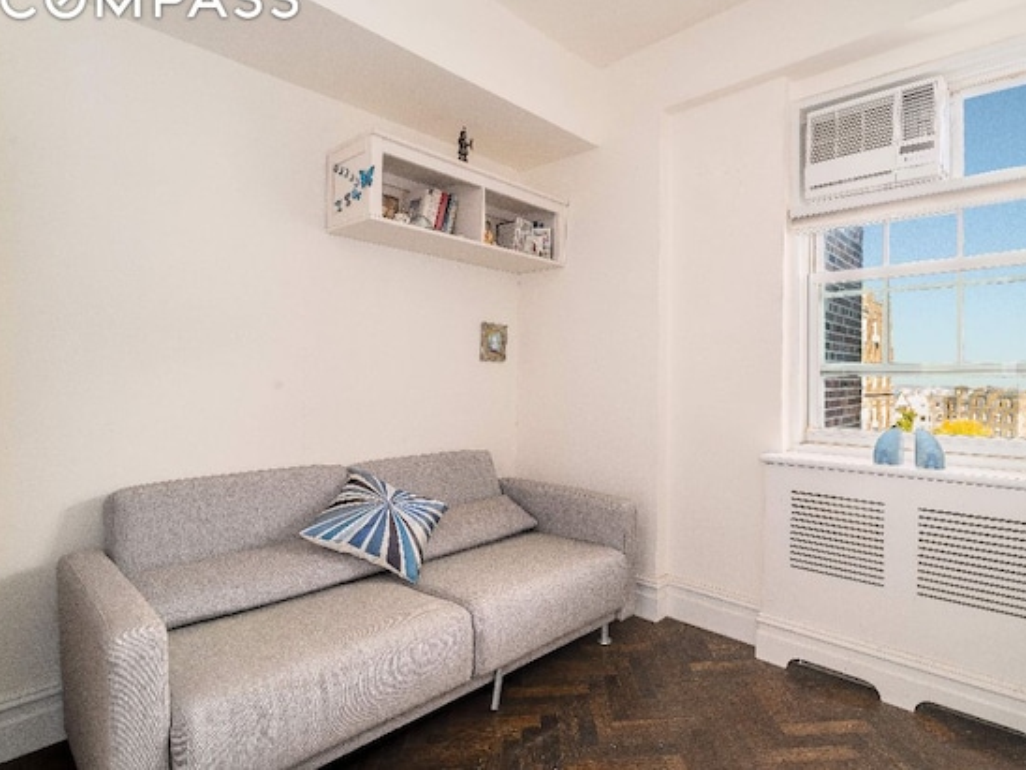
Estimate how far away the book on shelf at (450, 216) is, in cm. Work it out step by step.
Opposite edges: (453, 195), (446, 233)
Physical span ~ 19.7 cm
Span in pixels = sqrt((453 - 446)**2 + (233 - 195)**2) = 39 px
Focal length ~ 570 px
Depth = focal length * physical span / span in pixels = 570 * 19.7 / 39 = 287.9 cm
